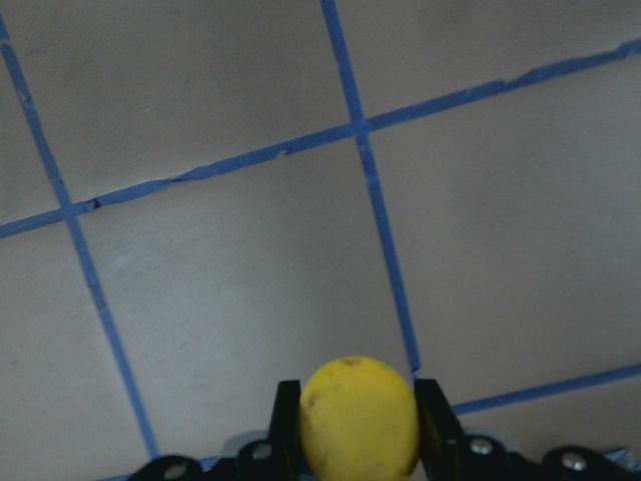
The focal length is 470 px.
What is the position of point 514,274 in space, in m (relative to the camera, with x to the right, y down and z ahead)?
(0.149, 0.026, 0.362)

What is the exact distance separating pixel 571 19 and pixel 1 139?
43.3cm

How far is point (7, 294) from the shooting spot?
1.280ft

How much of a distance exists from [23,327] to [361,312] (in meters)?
0.29

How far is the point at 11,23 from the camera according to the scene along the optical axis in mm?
345

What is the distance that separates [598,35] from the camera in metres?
0.32

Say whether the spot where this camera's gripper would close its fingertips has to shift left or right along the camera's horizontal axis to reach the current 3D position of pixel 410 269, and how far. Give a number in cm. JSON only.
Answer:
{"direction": "right", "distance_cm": 5.7}

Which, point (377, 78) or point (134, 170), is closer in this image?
point (377, 78)

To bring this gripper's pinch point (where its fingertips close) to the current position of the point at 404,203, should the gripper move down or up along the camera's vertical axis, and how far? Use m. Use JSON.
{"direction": "up", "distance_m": 0.086}

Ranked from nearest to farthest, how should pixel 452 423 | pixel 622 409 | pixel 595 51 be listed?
pixel 452 423, pixel 595 51, pixel 622 409

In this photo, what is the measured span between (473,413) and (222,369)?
0.696 feet

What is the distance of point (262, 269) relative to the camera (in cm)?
37.3

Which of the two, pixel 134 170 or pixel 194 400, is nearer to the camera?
pixel 134 170

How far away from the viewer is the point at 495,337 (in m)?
0.37

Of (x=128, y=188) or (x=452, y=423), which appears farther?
(x=128, y=188)

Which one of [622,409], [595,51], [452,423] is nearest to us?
[452,423]

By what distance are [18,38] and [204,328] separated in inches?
10.34

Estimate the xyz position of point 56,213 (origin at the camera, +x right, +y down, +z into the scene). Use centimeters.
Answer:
(-21.3, -2.1, 37.3)

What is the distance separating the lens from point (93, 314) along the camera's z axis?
0.39m

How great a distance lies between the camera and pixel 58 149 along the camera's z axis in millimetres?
363

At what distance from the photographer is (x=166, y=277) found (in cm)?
37.9

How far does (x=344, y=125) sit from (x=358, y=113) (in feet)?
0.04

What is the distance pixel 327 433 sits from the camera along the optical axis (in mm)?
137

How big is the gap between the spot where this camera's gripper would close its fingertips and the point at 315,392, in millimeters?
23

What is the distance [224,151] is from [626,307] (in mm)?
334

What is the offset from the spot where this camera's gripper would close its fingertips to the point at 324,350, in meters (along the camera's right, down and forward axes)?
(-0.011, 0.033, 0.224)

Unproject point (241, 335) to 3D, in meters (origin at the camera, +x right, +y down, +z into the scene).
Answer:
(-0.067, 0.078, 0.385)
